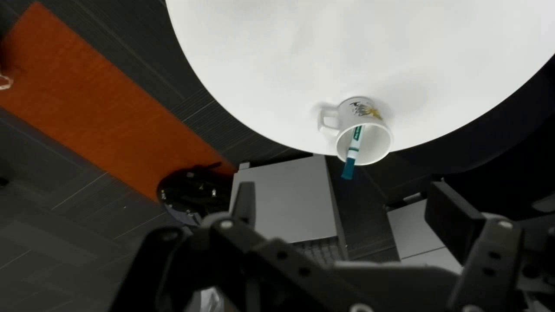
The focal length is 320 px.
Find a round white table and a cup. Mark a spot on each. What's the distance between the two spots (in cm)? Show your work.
Round white table: pixel (281, 64), depth ≈ 51.7 cm
Cup: pixel (351, 112), depth ≈ 52.1 cm
Offset across the image ≈ 13.8 cm
Depth offset = 52.1 - 51.7 = 0.4 cm
Distance = √(offset across the image² + depth offset²) = √(13.8² + 0.4²) = 13.8 cm
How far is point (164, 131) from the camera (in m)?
1.587
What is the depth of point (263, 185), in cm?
154.4
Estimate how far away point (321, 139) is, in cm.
63.4
